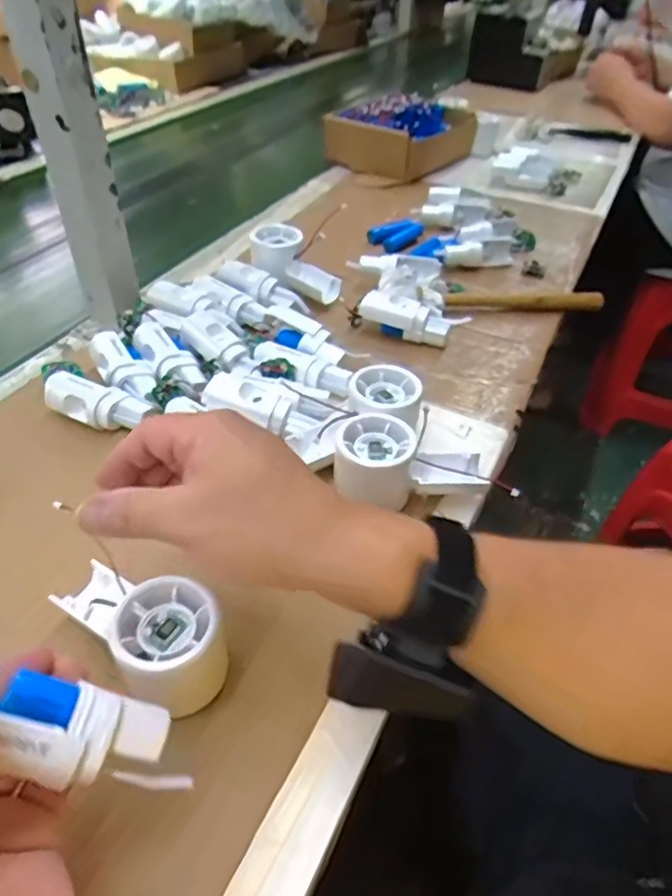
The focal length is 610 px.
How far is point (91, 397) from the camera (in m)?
0.492
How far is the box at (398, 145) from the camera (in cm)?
102.8
